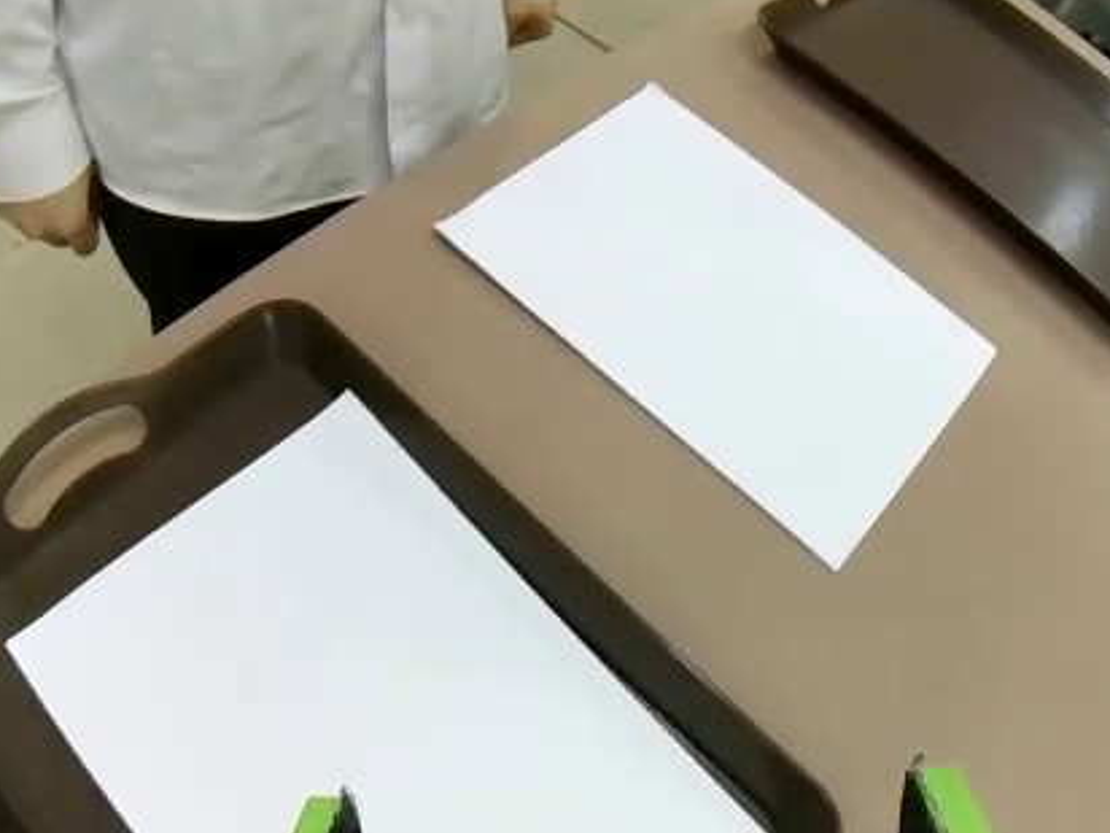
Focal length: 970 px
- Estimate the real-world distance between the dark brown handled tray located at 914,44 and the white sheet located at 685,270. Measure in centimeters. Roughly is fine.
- approx 37 centimeters
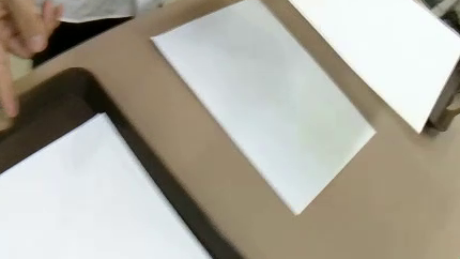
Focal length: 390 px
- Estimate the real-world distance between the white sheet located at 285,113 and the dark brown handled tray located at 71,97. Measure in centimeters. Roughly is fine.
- approx 28 centimeters
